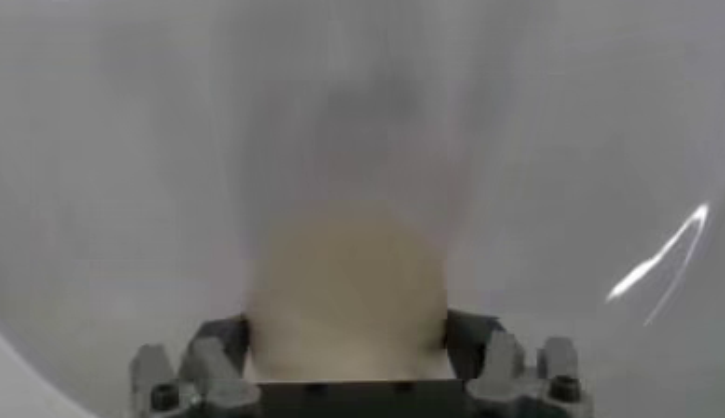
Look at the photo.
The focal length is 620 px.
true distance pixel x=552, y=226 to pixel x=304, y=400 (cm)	14.9
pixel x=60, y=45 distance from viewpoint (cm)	21.4
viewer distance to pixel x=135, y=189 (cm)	22.7
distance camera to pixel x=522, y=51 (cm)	25.7
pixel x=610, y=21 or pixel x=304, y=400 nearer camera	pixel x=304, y=400
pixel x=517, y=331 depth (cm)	26.8
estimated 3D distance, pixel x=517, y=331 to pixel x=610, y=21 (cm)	13.7
